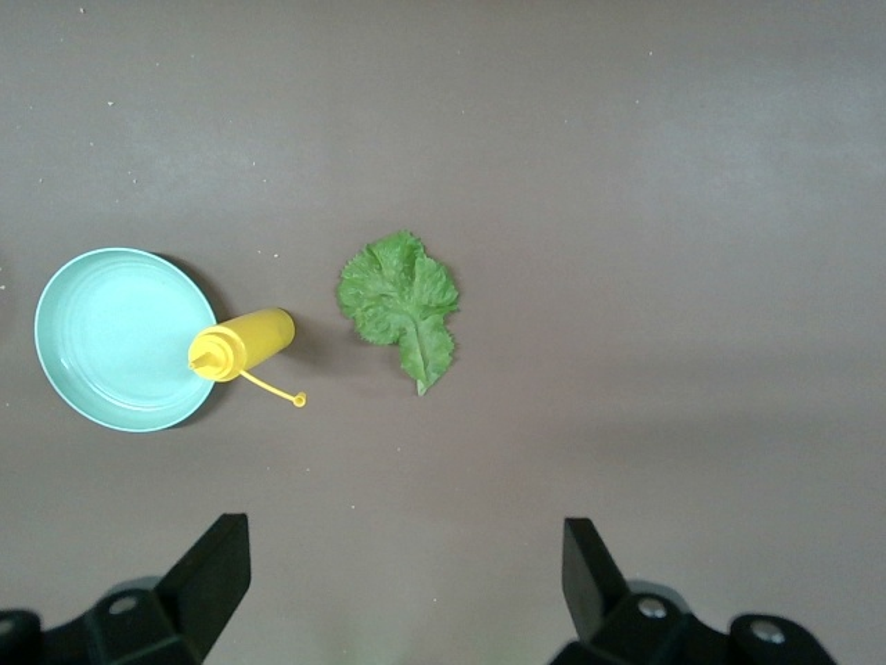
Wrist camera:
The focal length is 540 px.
From the camera's view, can you rule out the green lettuce leaf being to the right of the yellow squeeze bottle at (226, 349)? no
Turned a quarter turn counterclockwise, would the green lettuce leaf sit above the yellow squeeze bottle at (226, 349) in the picture? yes
